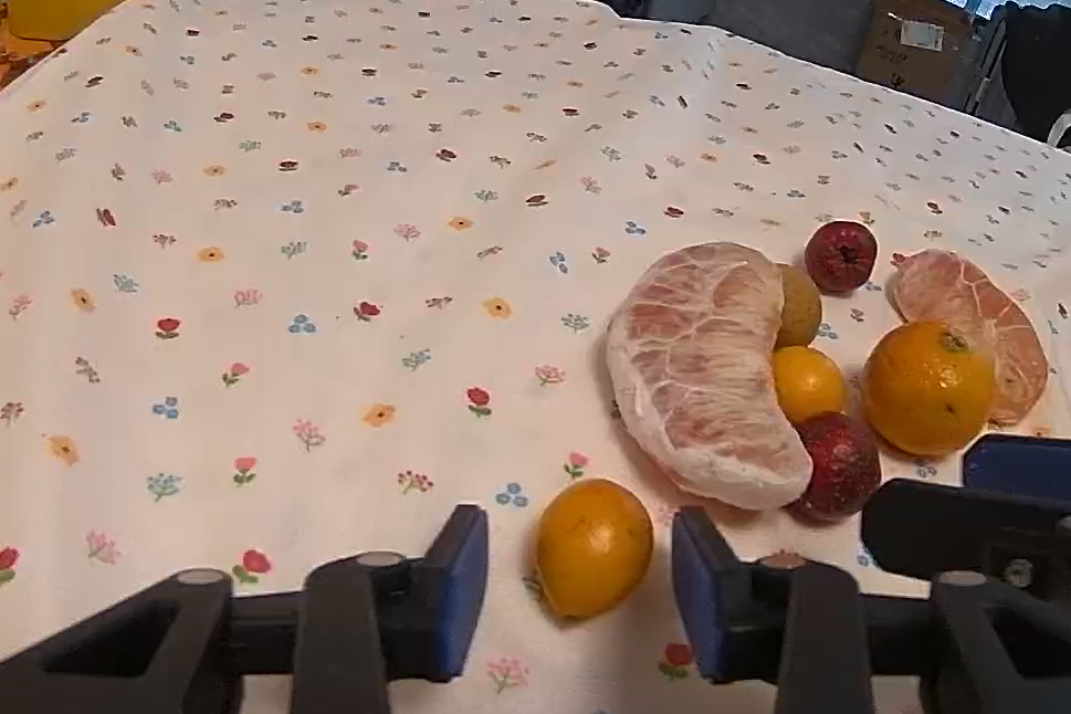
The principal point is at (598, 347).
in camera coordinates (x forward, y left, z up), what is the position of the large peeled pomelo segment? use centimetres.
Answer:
19.7, -2.9, -1.1
